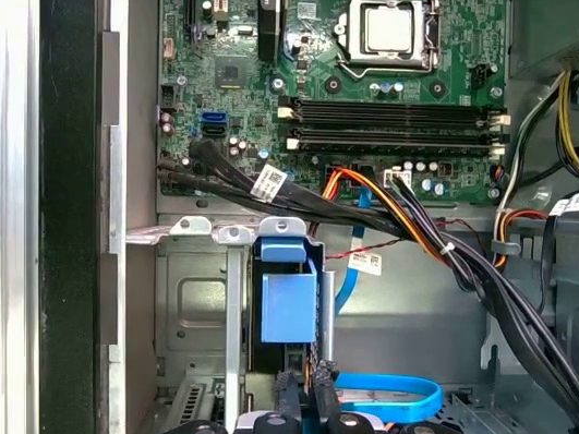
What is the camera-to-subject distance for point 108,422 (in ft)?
0.483

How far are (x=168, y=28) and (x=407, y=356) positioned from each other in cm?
29.4

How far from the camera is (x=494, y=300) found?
0.773 ft

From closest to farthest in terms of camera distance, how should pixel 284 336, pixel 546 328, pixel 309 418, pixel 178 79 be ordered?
pixel 309 418 < pixel 284 336 < pixel 546 328 < pixel 178 79

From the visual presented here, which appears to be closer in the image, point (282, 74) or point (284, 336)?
point (284, 336)

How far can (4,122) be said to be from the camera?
0.997ft

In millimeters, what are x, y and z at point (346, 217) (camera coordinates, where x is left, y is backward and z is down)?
(-32, -250, 0)

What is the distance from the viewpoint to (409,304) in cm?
33.0

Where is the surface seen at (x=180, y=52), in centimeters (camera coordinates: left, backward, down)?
(7.5, -29.5, -11.3)

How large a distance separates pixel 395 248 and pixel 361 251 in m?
0.070

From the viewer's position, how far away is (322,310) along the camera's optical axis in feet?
0.574

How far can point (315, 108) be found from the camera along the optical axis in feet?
0.966

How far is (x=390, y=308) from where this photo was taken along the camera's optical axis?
32.9 centimetres

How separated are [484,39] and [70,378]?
32.9 centimetres

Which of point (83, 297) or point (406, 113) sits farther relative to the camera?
point (406, 113)

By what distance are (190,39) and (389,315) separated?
0.245 metres

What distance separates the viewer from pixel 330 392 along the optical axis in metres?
0.138

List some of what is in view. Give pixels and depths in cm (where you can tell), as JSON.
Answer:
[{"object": "cage", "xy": [202, 292], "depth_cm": 31.3}, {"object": "disk", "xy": [288, 304], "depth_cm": 16.3}, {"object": "blue data cable", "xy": [424, 402]}]
